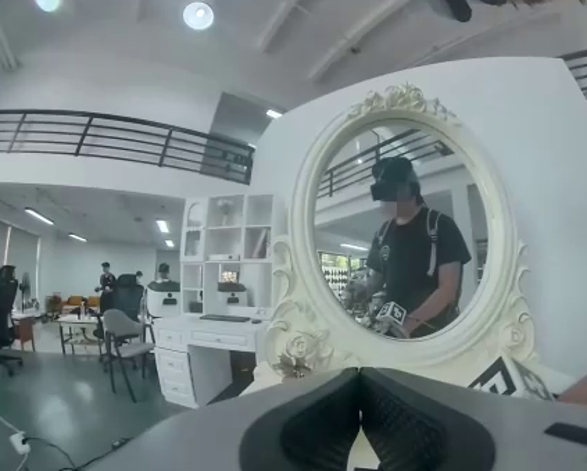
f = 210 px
What depth does the camera see the surface at column 178, row 200 at?
=> about 3508 mm
How far away does the surface at column 272, row 367 sit from the point where this was shot?
=> about 416 mm
Please estimate how far the surface at column 418, row 396 lies from the surface at column 256, row 336.
=> about 1557 mm
Quick one: depth of the surface at column 301, row 293?
=> about 440 mm
Report the depth value at the surface at column 256, row 336.
=> about 1425 mm
